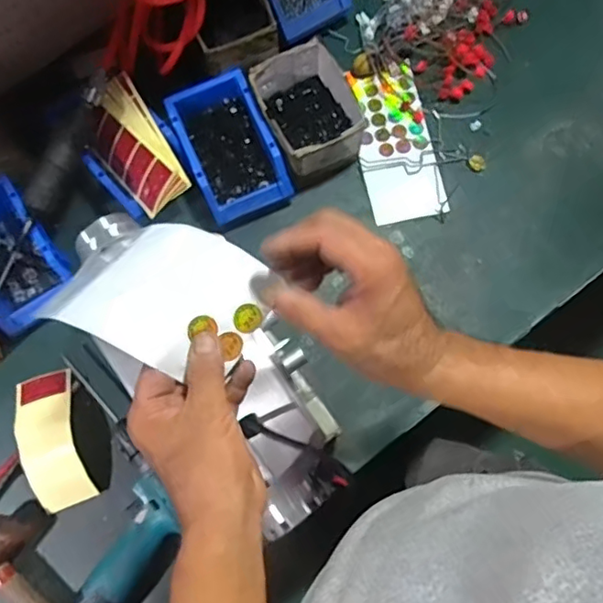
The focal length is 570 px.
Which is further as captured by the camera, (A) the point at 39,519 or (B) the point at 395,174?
(B) the point at 395,174

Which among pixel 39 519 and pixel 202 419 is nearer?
pixel 202 419

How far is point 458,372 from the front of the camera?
1.257 ft

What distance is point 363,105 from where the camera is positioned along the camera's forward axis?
2.812ft

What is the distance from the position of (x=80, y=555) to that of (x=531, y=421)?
1.962 feet

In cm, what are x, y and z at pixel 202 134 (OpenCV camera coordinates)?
(-14.1, -23.9, 81.0)

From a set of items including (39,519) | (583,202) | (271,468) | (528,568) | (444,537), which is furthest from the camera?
(583,202)

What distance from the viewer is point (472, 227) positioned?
79.5 centimetres

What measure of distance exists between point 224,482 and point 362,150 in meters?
0.598

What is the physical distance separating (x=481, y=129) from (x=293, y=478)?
56.5 cm

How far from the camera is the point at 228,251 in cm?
42.3

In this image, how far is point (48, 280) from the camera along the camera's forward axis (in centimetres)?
79.5

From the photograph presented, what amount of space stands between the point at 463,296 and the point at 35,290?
593 mm

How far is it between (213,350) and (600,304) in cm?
135.8

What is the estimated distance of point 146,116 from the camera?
0.764 meters

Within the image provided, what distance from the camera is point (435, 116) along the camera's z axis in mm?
827

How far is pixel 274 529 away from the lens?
1.845 feet

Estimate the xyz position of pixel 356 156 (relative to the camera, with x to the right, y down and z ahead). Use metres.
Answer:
(0.079, -0.208, 0.811)

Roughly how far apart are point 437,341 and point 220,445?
162 mm

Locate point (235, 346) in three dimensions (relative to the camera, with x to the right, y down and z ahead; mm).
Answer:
(-49, 34, 425)

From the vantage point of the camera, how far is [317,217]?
399 millimetres

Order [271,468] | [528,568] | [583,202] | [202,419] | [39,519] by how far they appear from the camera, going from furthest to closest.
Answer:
[583,202]
[39,519]
[271,468]
[202,419]
[528,568]

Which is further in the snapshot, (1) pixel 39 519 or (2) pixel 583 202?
(2) pixel 583 202
